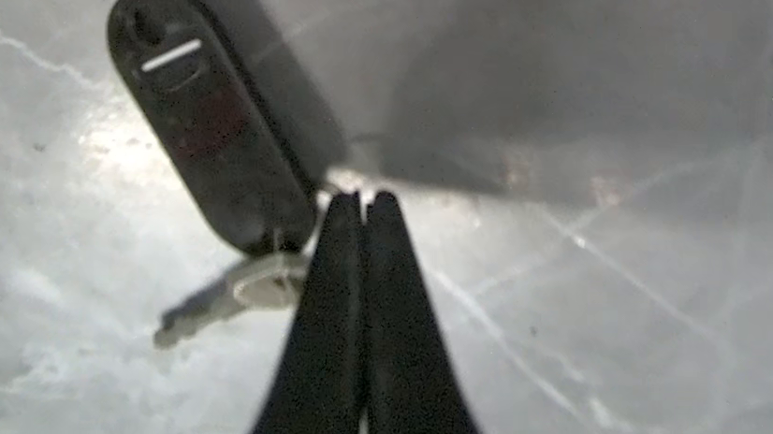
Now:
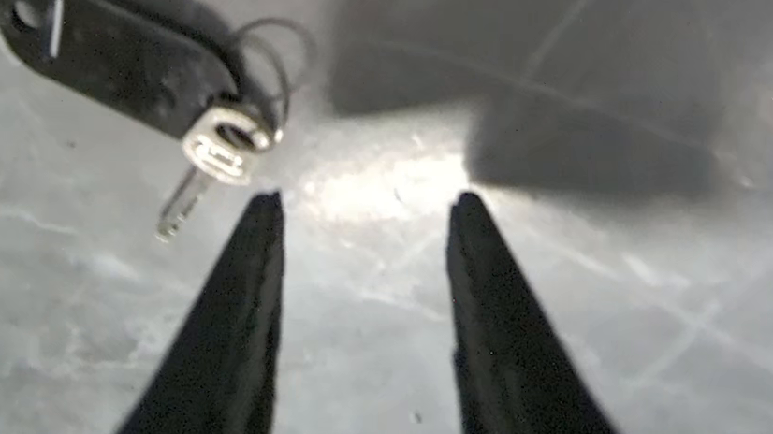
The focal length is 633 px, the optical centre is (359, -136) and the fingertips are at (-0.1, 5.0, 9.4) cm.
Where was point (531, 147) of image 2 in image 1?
[549, 287]
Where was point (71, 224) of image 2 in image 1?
out of view
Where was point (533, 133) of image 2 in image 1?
[557, 276]
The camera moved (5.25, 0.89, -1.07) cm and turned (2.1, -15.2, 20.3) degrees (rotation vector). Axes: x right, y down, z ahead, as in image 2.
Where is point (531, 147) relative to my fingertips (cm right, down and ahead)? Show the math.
In image 1: (549, 287)
Lens distortion: small
Without the rotation = (549, 287) rotated by (-2.1, 15.2, -20.3) degrees = (935, 252)
Shift in x = 935 - 531 = 404 px
Pixels from centre = 935 - 359 = 576 px
Depth = (focal length · move right - pixels from centre · move ahead) / shift = (633 · 5.25 - 576 · (-1.07)) / 404 = (3323.25 - (-616.32)) / 404 = 3939.57 / 404 = 9.8 cm
Right of the camera ≈ 2.6 cm
Down from the camera ≈ 4.1 cm
Offset = (right, down, depth) - fingertips = (2.6, 4.1, 9.8) - (-0.1, 5.0, 9.4) = (2.7, -0.9, 0.4) cm
Would the fingertips close on that exact spot? maybe
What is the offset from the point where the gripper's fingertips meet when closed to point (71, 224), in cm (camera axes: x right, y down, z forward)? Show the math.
In image 1: out of view, so can't triangulate
Depth ≈ 13.2 cm
Right of the camera ≈ -6.1 cm
Down from the camera ≈ 7.1 cm
Offset = (right, down, depth) - fingertips = (-6.1, 7.1, 13.2) - (-0.1, 5.0, 9.4) = (-6.0, 2.1, 3.8) cm
Would the fingertips close on that exact spot? no
